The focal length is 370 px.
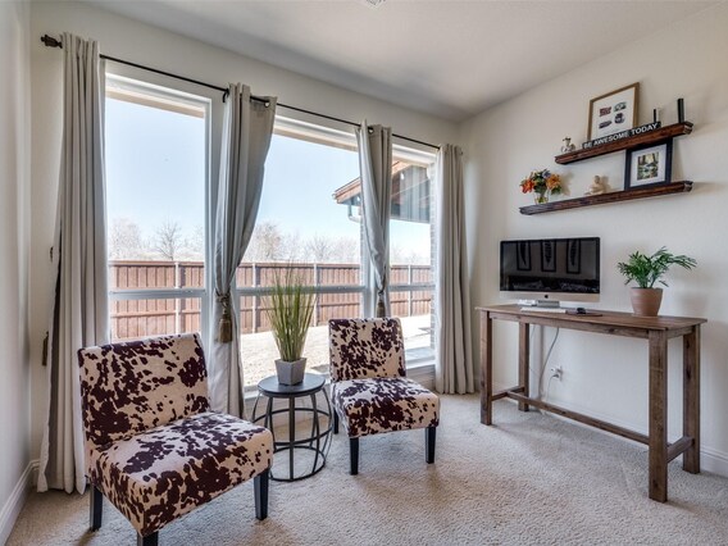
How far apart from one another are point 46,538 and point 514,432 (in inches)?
103

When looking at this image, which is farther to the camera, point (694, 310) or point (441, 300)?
point (441, 300)

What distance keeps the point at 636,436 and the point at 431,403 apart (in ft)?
3.67

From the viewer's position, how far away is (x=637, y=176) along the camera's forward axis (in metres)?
2.36

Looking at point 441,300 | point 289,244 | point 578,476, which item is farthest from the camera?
point 441,300

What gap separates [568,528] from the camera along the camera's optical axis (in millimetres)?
1609

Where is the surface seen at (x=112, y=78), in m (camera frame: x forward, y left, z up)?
(2.19, 1.49, 1.15)

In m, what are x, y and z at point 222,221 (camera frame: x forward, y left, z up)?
(2.38, 0.91, 0.34)

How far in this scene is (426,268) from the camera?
360 centimetres

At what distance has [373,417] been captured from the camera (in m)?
2.03

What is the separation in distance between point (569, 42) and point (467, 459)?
2757 mm

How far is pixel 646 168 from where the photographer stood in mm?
2326

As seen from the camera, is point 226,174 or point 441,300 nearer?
point 226,174

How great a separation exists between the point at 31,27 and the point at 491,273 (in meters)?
3.53

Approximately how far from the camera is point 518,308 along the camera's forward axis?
2.74m

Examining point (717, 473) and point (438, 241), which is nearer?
point (717, 473)

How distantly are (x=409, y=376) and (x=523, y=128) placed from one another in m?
2.37

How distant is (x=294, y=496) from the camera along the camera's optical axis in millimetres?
1864

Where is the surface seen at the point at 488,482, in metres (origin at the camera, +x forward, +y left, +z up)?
(1.97, -0.67, -1.12)

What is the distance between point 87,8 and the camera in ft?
6.88

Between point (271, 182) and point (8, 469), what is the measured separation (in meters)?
2.09

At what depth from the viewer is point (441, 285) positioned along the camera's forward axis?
3.34 m

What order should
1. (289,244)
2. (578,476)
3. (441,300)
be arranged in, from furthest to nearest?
(441,300) > (289,244) > (578,476)
